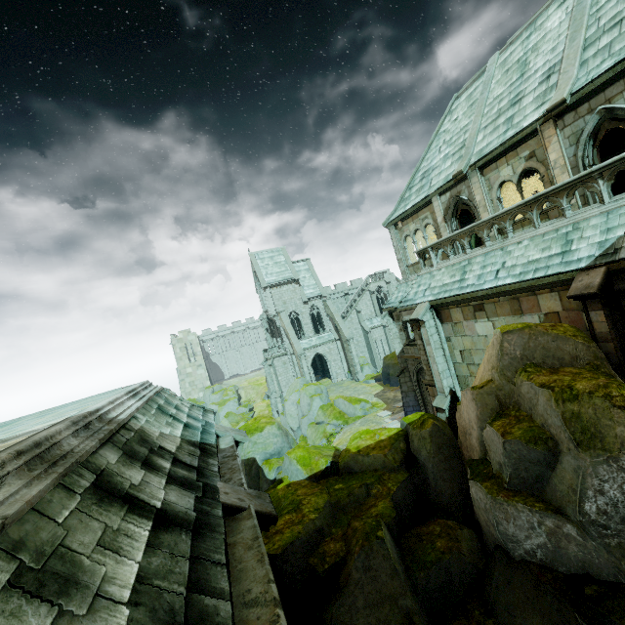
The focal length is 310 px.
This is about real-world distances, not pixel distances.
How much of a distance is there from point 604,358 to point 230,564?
9.46m

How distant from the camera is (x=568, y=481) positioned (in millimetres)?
6680

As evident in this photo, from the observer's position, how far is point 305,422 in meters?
33.3

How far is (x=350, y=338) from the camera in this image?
1609 inches

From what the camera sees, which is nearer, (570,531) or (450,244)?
(570,531)

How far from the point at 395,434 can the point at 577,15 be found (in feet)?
56.2

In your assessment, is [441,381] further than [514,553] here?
Yes

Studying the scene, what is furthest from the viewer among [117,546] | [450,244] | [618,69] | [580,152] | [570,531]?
[450,244]

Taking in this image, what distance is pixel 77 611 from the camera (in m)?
1.80

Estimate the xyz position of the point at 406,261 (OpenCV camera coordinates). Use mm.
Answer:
(6272, -3412, 20797)

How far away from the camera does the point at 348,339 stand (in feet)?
134

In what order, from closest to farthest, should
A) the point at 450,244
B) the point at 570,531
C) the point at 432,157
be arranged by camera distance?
the point at 570,531
the point at 450,244
the point at 432,157

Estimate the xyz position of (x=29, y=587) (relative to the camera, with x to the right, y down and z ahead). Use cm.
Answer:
(-158, 154, 175)

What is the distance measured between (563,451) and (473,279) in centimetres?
711

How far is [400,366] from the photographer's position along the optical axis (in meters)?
22.0

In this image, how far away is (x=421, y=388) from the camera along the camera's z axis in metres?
21.5

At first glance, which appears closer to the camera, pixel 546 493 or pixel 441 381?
pixel 546 493

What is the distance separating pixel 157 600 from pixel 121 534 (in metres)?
0.66

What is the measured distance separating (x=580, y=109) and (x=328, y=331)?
3668 centimetres

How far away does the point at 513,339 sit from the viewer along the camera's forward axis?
8.77m

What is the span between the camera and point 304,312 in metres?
44.7

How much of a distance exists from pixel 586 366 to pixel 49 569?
34.1 ft

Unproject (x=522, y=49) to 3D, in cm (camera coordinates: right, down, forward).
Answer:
(970, -1213, 1440)
